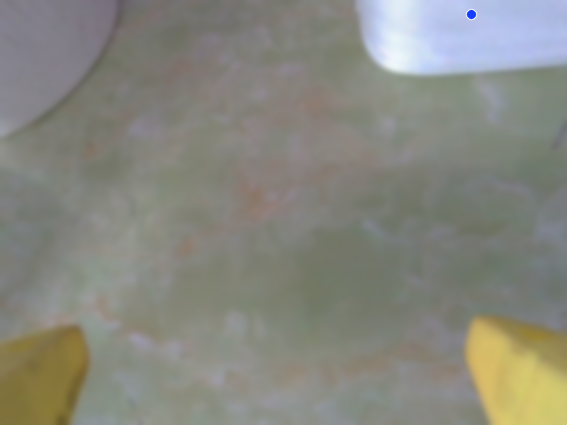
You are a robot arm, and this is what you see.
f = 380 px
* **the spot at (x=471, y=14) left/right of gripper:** right
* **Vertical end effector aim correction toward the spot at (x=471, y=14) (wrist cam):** up
